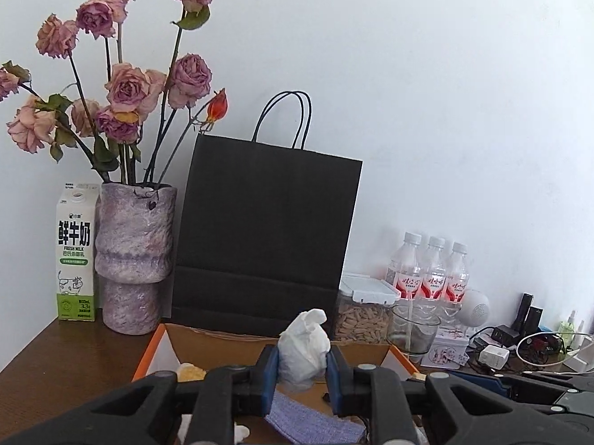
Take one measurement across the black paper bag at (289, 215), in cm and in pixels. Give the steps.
True size: about 24.8 cm
Edge pixels: (184, 198), (350, 226)
Apparent size = sqrt((350 - 184)^2 + (226 - 198)^2) = 168 px
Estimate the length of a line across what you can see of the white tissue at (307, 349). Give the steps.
True size: about 2.0 cm
Edge pixels: (279, 350), (329, 349)
Apparent size = sqrt((329 - 279)^2 + (350 - 349)^2) = 50 px
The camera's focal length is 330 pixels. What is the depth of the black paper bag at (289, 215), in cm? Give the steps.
Depth = focal length * true size / apparent size = 330 * 24.8 / 168 = 48.7 cm
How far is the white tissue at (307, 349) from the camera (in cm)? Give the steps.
Depth = focal length * true size / apparent size = 330 * 2.0 / 50 = 13.2 cm
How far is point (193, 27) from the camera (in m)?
0.27
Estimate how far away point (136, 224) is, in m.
0.44
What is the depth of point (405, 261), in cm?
61.0
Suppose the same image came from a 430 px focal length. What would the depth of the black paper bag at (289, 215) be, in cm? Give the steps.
Depth = focal length * true size / apparent size = 430 * 24.8 / 168 = 63.5 cm
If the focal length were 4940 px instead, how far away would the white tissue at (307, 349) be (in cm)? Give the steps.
Depth = focal length * true size / apparent size = 4940 * 2.0 / 50 = 197.6 cm
